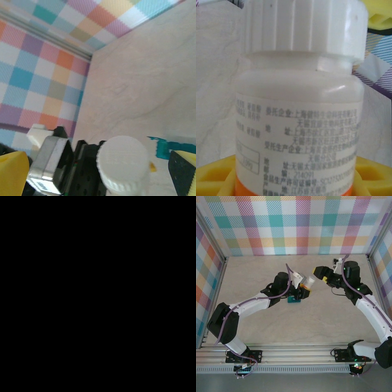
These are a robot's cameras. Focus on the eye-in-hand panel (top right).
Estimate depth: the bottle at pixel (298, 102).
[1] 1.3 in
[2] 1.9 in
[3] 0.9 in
2
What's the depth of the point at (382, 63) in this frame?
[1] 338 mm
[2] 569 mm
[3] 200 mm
2
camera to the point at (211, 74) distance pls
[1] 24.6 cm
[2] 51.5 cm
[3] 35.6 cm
3
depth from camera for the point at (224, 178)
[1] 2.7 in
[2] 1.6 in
1
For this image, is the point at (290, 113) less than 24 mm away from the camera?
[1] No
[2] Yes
1
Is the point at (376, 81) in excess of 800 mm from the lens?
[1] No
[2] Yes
1
